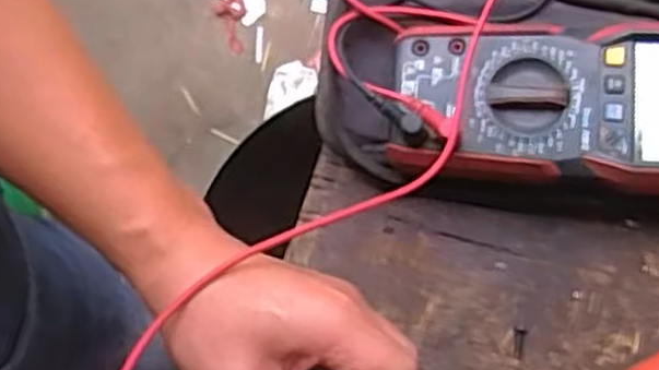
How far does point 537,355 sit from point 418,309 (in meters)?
0.067

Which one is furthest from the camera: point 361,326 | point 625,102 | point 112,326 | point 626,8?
point 112,326

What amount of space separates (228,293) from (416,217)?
0.135 metres

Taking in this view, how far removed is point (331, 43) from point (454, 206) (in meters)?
0.110

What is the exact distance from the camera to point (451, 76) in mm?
443

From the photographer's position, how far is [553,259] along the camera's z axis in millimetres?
457

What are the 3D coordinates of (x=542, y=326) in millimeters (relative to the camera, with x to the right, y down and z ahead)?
(113, 75, 450)

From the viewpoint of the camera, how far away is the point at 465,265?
0.462 m

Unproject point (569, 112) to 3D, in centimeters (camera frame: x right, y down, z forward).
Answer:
(12.1, -3.6, 42.7)

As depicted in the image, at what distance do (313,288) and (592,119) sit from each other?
0.546ft

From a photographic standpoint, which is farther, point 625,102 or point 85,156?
point 625,102

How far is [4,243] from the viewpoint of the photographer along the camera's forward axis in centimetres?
49.7

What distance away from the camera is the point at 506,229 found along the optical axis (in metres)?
0.464

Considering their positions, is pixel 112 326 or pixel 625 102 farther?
pixel 112 326

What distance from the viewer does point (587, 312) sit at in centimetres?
45.0

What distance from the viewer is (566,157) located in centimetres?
42.4

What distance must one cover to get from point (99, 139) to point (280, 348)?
0.117 metres

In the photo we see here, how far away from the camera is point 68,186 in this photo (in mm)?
378

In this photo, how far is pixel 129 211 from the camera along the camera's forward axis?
380mm

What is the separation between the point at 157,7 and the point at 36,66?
3.627 feet

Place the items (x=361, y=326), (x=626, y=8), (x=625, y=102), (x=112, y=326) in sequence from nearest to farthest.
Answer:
1. (x=361, y=326)
2. (x=625, y=102)
3. (x=626, y=8)
4. (x=112, y=326)

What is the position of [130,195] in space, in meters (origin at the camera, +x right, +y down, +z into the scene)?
(-0.084, 0.005, 0.381)

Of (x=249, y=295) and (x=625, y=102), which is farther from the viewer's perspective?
(x=625, y=102)
